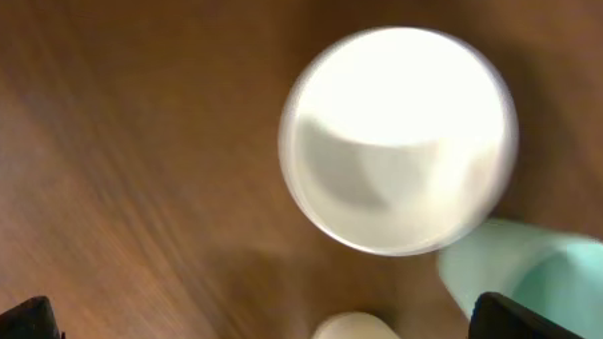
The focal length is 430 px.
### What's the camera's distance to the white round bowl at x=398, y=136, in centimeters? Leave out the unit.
28.0

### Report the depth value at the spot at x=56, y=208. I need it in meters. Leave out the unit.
0.267

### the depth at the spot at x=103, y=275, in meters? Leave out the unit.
0.276

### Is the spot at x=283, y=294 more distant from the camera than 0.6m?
No.

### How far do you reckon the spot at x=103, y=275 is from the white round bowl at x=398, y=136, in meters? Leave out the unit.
0.211

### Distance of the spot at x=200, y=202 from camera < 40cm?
Yes.

